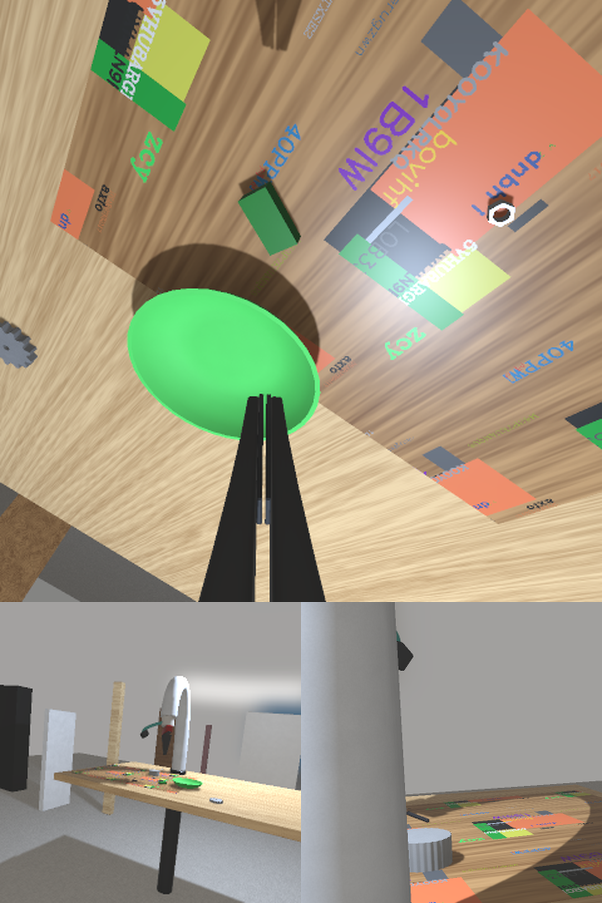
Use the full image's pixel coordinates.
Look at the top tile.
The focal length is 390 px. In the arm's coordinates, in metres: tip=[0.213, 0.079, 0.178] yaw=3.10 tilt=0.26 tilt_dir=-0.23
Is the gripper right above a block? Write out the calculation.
Block: pixel (269, 218)
Spot straight below the gripper: (326, 228)
Offset right in the image ~ -0.028 m
Offset up in the image ~ 0.006 m
Image right, in the arm's axes = (cos(yaw), sin(yaw)) = (cos(3.10), sin(3.10)) = (-0.999, 0.042)
Image up, in the arm's axes = (-sin(yaw), cos(yaw)) = (-0.042, -0.999)
Move = offset right * image right + offset up * image up = -0.028 * (-0.999, 0.042) + 0.006 * (-0.042, -0.999) = (0.028, -0.007) m
Target = tip + move = (0.213, 0.079) + (0.028, -0.007) = (0.241, 0.072) m
Distance to move = sqrt(0.028**2 + (-0.007)**2) = 0.029 m
Lined up (within 0.02 m)? 0.029 >= 0.02, so no
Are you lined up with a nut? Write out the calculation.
Nut: pixel (503, 218)
Spot straight below the gripper: (326, 228)
Offset right in the image ~ 0.077 m
Offset up in the image ~ 0.016 m
Image right, in the arm's axes = (cos(yaw), sin(yaw)) = (cos(3.10), sin(3.10)) = (-0.999, 0.042)
Image up, in the arm's axes = (-sin(yaw), cos(yaw)) = (-0.042, -0.999)
Move = offset right * image right + offset up * image up = 0.077 * (-0.999, 0.042) + 0.016 * (-0.042, -0.999) = (-0.078, -0.013) m
Target = tip + move = (0.213, 0.079) + (-0.078, -0.013) = (0.135, 0.066) m
Distance to move = sqrt((-0.078)**2 + (-0.013)**2) = 0.079 m
Lined up (within 0.02 m)? 0.079 >= 0.02, so no
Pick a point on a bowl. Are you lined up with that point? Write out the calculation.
Bowl: pixel (219, 360)
Spot straight below the gripper: (326, 228)
Offset right in the image ~ -0.064 m
Offset up in the image ~ -0.106 m
Image right, in the arm's axes = (cos(yaw), sin(yaw)) = (cos(3.10), sin(3.10)) = (-0.999, 0.042)
Image up, in the arm's axes = (-sin(yaw), cos(yaw)) = (-0.042, -0.999)
Move = offset right * image right + offset up * image up = -0.064 * (-0.999, 0.042) + (-0.106) * (-0.042, -0.999) = (0.068, 0.103) m
Target = tip + move = (0.213, 0.079) + (0.068, 0.103) = (0.281, 0.182) m
Distance to move = sqrt(0.068**2 + 0.103**2) = 0.123 m
Lined up (within 0.02 m)? 0.123 >= 0.02, so no
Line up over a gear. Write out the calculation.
Gear: pixel (9, 344)
Spot straight below the gripper: (326, 228)
Offset right in the image ~ -0.249 m
Offset up in the image ~ -0.133 m
Image right, in the arm's axes = (cos(yaw), sin(yaw)) = (cos(3.10), sin(3.10)) = (-0.999, 0.042)
Image up, in the arm's axes = (-sin(yaw), cos(yaw)) = (-0.042, -0.999)
Move = offset right * image right + offset up * image up = -0.249 * (-0.999, 0.042) + (-0.133) * (-0.042, -0.999) = (0.254, 0.122) m
Target = tip + move = (0.213, 0.079) + (0.254, 0.122) = (0.467, 0.201) m
Distance to move = sqrt(0.254**2 + 0.122**2) = 0.282 m
Lined up before moving (within 0.02 m)? 0.282 >= 0.02, so no
